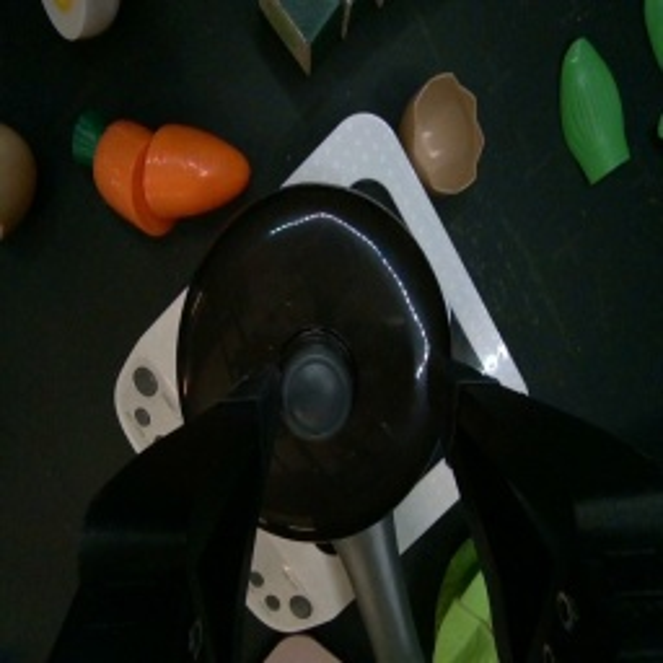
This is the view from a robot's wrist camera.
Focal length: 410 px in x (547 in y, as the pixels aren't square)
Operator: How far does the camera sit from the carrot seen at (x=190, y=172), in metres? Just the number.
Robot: 0.209
